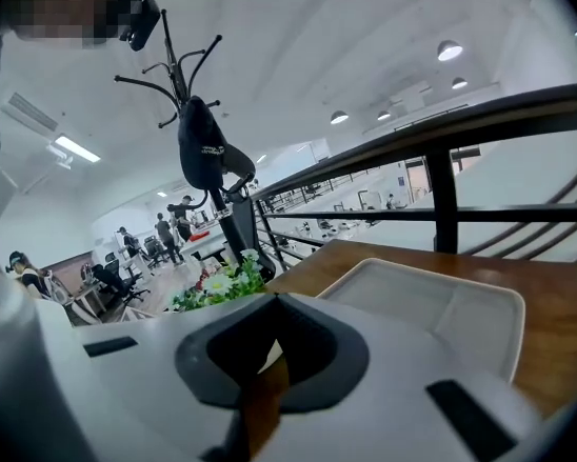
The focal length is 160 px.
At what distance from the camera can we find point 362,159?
0.430m

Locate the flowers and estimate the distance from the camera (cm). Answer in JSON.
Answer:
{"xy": [218, 283], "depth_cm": 29.0}

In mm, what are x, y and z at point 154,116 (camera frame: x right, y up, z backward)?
(-2674, 2270, -2078)

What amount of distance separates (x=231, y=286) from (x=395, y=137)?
511 mm

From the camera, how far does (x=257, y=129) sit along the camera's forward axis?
3.585m

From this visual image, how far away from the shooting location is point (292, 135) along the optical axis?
4.101m

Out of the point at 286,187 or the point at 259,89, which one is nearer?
the point at 286,187

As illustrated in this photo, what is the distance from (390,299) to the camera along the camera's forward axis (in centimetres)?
24.3

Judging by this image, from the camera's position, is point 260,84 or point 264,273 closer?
point 264,273

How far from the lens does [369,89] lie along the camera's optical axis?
3610 mm

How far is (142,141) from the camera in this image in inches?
97.41

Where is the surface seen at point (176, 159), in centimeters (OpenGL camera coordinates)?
(-272.2, 171.6, -310.7)

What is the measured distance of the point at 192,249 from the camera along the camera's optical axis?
1.599 meters

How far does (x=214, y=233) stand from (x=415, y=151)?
6.665ft

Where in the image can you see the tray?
(431, 300)

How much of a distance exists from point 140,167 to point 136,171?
138 mm

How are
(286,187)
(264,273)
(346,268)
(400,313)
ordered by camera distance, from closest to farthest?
(400,313) → (346,268) → (286,187) → (264,273)

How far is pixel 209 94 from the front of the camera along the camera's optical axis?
2.431 meters

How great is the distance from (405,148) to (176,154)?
4373 millimetres
